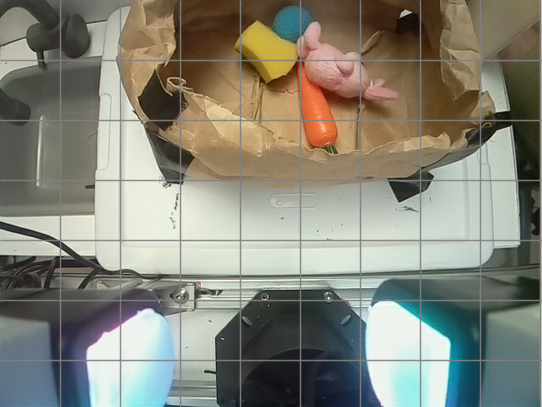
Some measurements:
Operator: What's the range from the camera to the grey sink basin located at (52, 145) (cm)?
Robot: 34.2cm.
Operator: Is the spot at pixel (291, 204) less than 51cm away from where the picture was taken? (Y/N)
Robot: Y.
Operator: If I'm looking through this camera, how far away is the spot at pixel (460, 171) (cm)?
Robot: 27.6cm.
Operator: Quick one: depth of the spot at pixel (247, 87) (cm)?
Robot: 28.3cm.
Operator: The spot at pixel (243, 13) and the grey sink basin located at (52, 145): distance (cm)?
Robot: 28.4cm.
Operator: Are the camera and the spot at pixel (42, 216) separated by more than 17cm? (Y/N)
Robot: Y.
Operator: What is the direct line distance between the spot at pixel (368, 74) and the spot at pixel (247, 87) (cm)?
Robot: 12.4cm.
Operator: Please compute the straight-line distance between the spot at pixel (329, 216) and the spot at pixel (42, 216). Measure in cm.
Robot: 31.5cm.
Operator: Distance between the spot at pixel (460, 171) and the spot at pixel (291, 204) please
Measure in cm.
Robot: 17.9cm.
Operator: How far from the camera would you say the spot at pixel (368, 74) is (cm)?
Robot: 27.8cm.
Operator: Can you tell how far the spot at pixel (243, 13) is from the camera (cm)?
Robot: 27.6cm.
